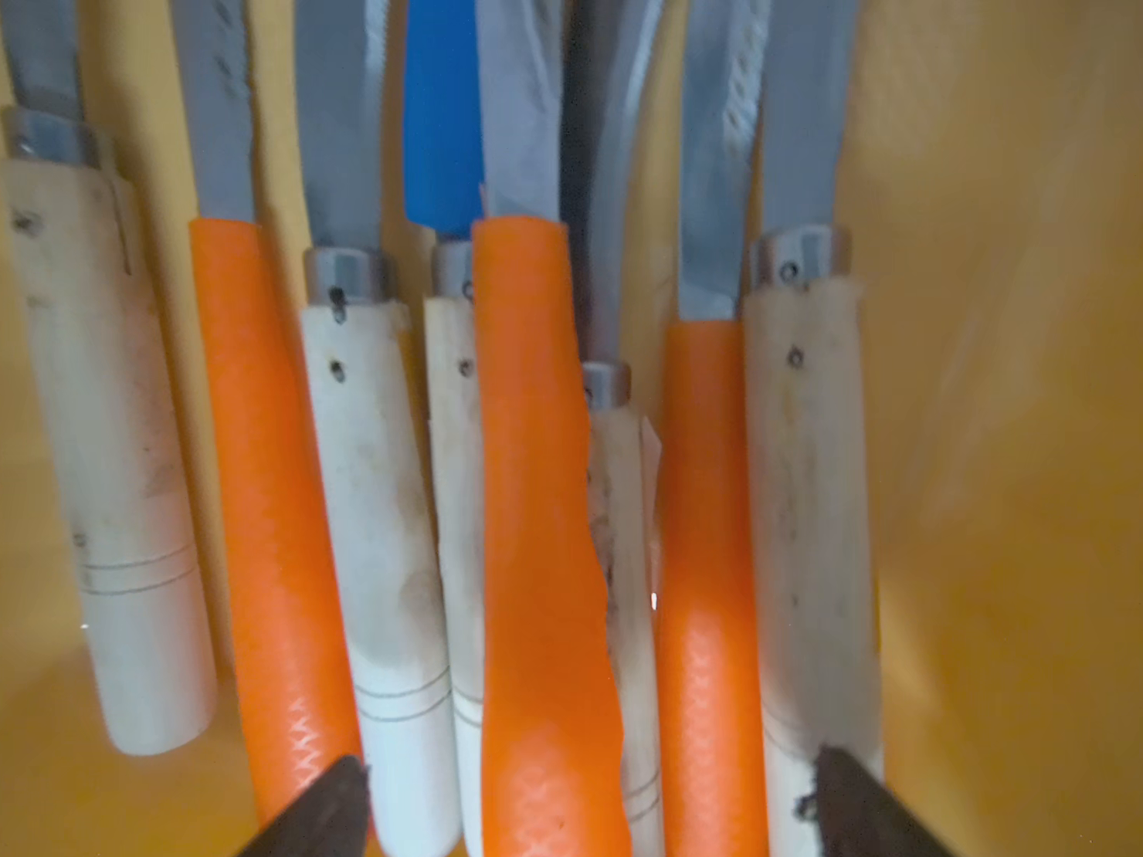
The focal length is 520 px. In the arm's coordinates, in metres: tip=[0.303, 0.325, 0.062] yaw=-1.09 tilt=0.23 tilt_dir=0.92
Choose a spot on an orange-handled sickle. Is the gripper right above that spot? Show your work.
Orange-handled sickle: at (524, 413)
Where the gripper would land: (567, 684)
Gap right in the image ≈ -0.008 m
Gap up in the image ≈ 0.061 m
Image right, in the arm's axes = (cos(yaw), sin(yaw)) = (cos(-1.09), sin(-1.09)) = (0.462, -0.887)
Image up, in the arm's axes = (-sin(yaw), cos(yaw)) = (0.887, 0.462)
Move = gap right × image right + gap up × image up = -0.008 × (0.462, -0.887) + 0.061 × (0.887, 0.462) = (0.050, 0.035) m
Target = tip + move = (0.303, 0.325) + (0.050, 0.035) = (0.353, 0.360) m
Length of the move = √(0.050² + 0.035²) = 0.061 m
Lined up (within 0.02 m)? 0.061 ≥ 0.02, so no
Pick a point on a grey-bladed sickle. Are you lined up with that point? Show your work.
Grey-bladed sickle: at (209, 30)
Where the gripper would land: (567, 684)
Gap right in the image ≈ -0.072 m
Gap up in the image ≈ 0.126 m
Image right, in the arm's axes = (cos(yaw), sin(yaw)) = (cos(-1.09), sin(-1.09)) = (0.462, -0.887)
Image up, in the arm's axes = (-sin(yaw), cos(yaw)) = (0.887, 0.462)
Move = gap right × image right + gap up × image up = -0.072 × (0.462, -0.887) + 0.126 × (0.887, 0.462) = (0.078, 0.122) m
Target = tip + move = (0.303, 0.325) + (0.078, 0.122) = (0.381, 0.447) m
Length of the move = √(0.078² + 0.122²) = 0.145 m
Lined up (within 0.02 m)? 0.145 ≥ 0.02, so no
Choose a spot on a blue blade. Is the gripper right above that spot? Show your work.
Blue blade: at (441, 75)
Where the gripper would land: (567, 684)
Gap right in the image ≈ -0.025 m
Gap up in the image ≈ 0.114 m
Image right, in the arm's axes = (cos(yaw), sin(yaw)) = (cos(-1.09), sin(-1.09)) = (0.462, -0.887)
Image up, in the arm's axes = (-sin(yaw), cos(yaw)) = (0.887, 0.462)
Move = gap right × image right + gap up × image up = -0.025 × (0.462, -0.887) + 0.114 × (0.887, 0.462) = (0.090, 0.075) m
Target = tip + move = (0.303, 0.325) + (0.090, 0.075) = (0.393, 0.400) m
Length of the move = √(0.090² + 0.075²) = 0.117 m
Lined up (within 0.02 m)? 0.117 ≥ 0.02, so no
